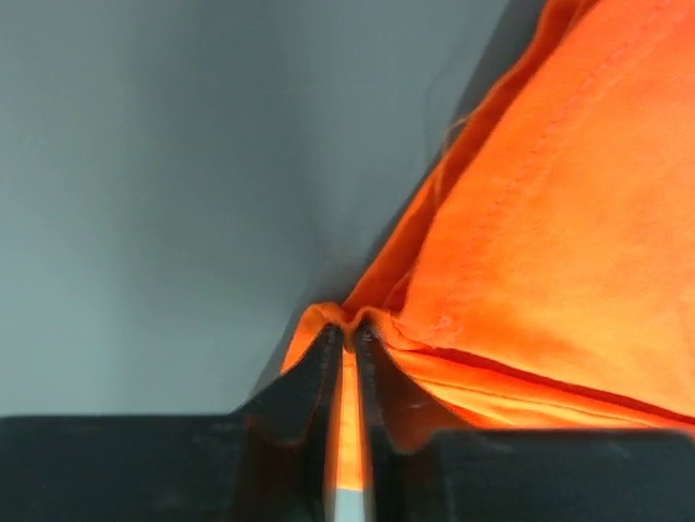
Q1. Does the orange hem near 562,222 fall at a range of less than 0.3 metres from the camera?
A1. yes

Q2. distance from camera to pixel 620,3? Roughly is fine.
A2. 0.10 metres

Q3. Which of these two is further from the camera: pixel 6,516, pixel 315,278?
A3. pixel 315,278

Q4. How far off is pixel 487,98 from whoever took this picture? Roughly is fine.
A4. 0.11 metres

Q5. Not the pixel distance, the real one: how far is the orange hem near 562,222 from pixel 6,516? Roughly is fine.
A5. 0.13 metres

